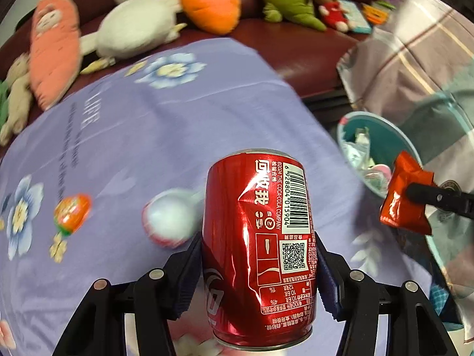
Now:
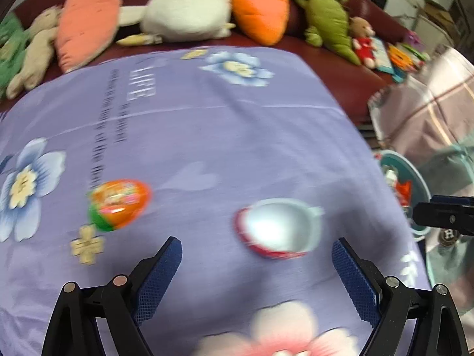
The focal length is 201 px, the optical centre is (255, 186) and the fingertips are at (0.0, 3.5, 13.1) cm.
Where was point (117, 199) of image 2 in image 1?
[67, 211]
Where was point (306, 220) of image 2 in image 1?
[188, 208]
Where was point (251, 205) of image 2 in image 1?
[152, 200]
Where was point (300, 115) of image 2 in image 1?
[225, 98]
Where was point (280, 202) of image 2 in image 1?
[170, 193]
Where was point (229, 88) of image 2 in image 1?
[155, 94]
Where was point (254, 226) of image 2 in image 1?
[152, 218]
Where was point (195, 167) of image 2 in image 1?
[121, 174]
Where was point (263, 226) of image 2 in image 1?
[159, 217]
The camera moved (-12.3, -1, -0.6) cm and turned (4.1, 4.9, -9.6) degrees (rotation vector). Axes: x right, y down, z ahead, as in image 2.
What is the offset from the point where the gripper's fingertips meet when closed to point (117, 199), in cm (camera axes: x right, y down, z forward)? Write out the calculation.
In image 1: (67, 211)
Lens distortion: too large to triangulate
Depth by eye ≈ 14.9 cm
Right of the camera ≈ -12.3 cm
Down from the camera ≈ 1.2 cm
Offset = (right, down, depth) - fingertips = (-12.3, 1.2, 14.9) - (0.0, 3.5, 13.1) = (-12.3, -2.3, 1.8) cm
Between the fingers? no
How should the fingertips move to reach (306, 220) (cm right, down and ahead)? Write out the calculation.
In image 1: (188, 208)
Lens distortion: small
With the camera's turn undone = (188, 208) rotated by (-4.1, -4.9, 9.6) degrees = (164, 210)
Shift in x = 164 - 306 = -142 px
Pixels from centre = 164 - 255 = -91 px
Depth = (focal length × move right - pixels from centre × move ahead) / shift = (201 × (-12.3) - (-91) × (-0.6)) / (-142) = (-2472.3 - 54.6) / (-142) = -2526.9 / (-142) = 17.8 cm
Right of the camera ≈ 4.6 cm
Down from the camera ≈ 3.1 cm
Offset = (right, down, depth) - fingertips = (4.6, 3.1, 17.8) - (0.0, 3.5, 13.1) = (4.6, -0.4, 4.7) cm
Between the fingers? no
